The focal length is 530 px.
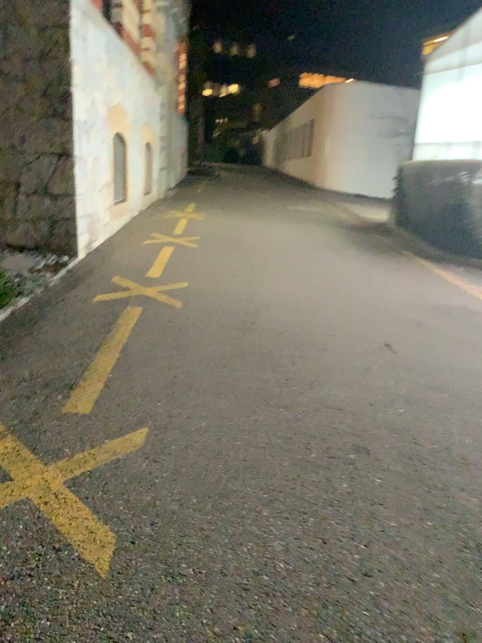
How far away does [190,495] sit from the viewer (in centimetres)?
228

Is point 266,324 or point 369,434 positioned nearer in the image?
point 369,434

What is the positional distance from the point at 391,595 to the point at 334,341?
2.61 meters

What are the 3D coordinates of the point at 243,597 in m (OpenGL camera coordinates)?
(0.01, -0.94, -1.77)

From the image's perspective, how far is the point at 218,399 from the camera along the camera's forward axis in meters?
3.17

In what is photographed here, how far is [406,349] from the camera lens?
14.1 feet

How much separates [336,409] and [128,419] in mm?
1223

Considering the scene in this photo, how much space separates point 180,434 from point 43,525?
0.88 metres

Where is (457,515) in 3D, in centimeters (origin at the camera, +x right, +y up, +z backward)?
(93, -86, -228)

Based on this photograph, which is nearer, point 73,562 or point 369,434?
point 73,562

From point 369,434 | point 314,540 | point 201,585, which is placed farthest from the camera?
point 369,434

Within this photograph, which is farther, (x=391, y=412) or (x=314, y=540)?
(x=391, y=412)

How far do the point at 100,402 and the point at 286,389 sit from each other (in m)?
1.15

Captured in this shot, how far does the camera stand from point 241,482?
2.39 meters

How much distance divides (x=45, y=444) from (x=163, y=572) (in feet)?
3.27

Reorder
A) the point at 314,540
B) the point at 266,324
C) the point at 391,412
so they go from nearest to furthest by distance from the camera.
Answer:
1. the point at 314,540
2. the point at 391,412
3. the point at 266,324

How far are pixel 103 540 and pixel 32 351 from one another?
6.49 ft

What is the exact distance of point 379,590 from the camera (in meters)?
1.84

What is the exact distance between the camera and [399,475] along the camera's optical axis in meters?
2.55

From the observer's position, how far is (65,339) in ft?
12.8

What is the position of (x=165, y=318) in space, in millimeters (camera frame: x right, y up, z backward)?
(-627, -38, -4477)

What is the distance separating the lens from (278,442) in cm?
276

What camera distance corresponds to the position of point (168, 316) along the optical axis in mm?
4543
